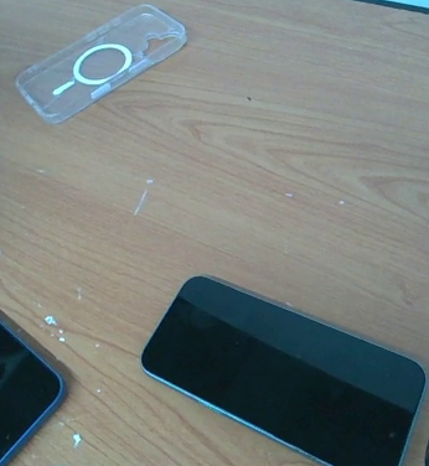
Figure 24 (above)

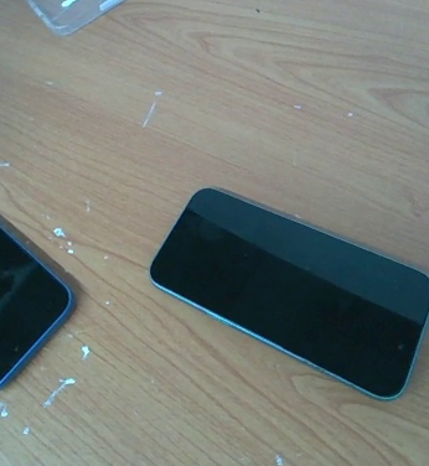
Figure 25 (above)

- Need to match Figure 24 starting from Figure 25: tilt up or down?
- up
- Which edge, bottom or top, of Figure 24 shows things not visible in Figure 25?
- top
